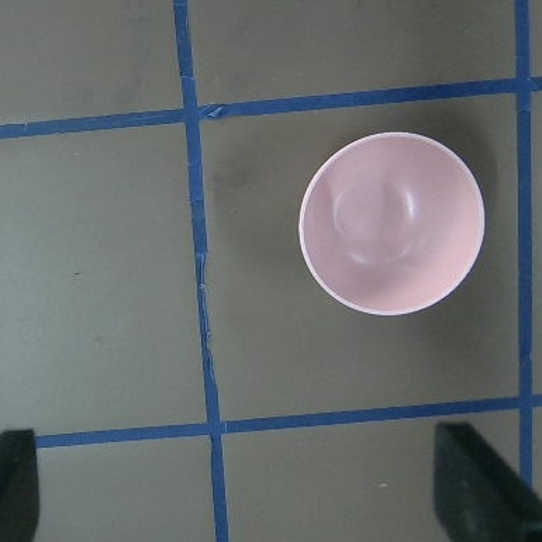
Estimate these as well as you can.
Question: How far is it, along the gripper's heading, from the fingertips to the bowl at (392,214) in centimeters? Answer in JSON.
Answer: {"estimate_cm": 31.4}

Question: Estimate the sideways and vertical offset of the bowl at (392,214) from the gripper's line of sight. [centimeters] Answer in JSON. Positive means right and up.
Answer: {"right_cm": 13.5, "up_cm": 1.9}

